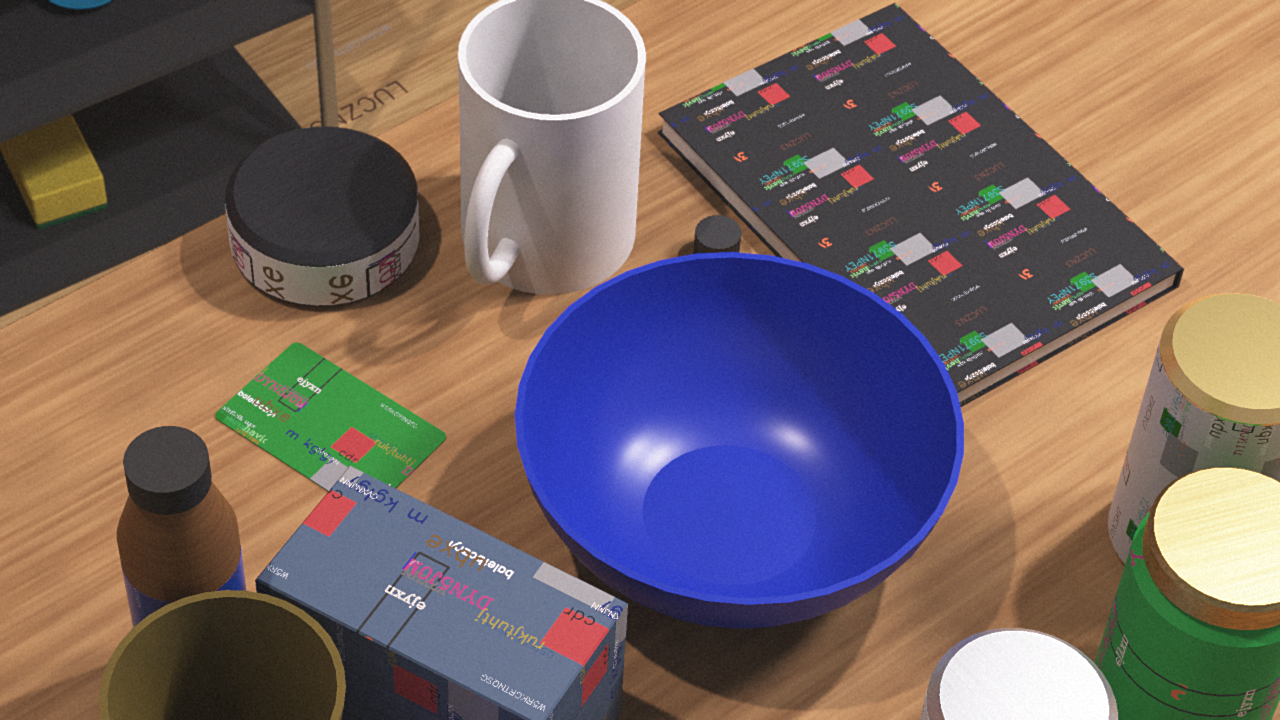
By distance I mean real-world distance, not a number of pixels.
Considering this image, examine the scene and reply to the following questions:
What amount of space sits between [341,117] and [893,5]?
1162mm

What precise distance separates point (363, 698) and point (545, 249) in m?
0.24

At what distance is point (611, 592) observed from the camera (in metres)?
1.07

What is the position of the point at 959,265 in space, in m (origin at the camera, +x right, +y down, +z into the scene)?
(0.143, -0.042, 1.179)

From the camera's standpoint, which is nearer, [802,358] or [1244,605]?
[1244,605]

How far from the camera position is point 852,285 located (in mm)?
1097

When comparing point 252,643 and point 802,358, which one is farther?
point 802,358

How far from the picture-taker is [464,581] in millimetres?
980

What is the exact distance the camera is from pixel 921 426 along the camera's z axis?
1.08 meters

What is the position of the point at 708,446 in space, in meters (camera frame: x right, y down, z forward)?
(0.029, 0.037, 1.119)

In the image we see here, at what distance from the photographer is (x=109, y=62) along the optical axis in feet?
6.99

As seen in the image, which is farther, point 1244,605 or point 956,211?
point 956,211

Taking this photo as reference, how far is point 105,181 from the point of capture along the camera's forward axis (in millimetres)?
2308

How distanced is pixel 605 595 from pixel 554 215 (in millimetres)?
219

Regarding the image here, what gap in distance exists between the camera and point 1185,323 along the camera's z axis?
3.338ft

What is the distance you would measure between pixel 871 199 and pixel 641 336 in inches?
6.00

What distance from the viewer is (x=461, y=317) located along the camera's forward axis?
116.6 cm
